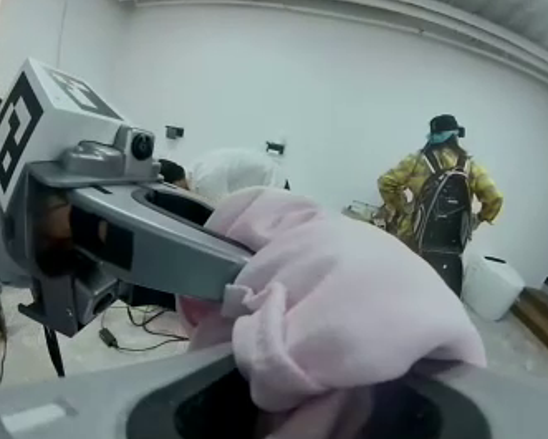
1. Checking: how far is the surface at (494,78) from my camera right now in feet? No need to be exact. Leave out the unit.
5
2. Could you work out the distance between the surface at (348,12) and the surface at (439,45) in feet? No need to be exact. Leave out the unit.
3
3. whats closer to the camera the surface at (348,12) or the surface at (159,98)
surface at (348,12)
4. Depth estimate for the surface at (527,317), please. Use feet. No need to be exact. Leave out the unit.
5
